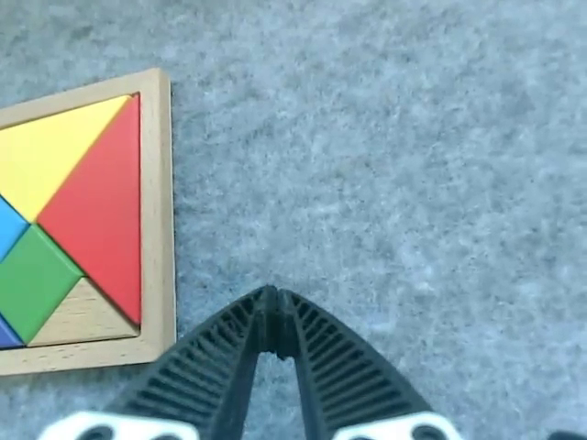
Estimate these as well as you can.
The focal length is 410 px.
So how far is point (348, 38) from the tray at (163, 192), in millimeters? 97mm
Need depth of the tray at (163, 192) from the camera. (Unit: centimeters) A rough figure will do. 16cm
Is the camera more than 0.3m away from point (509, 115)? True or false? false
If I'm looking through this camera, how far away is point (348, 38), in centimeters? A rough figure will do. 17cm
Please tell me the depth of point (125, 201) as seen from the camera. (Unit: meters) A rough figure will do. 0.16m
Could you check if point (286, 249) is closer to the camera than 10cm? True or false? false
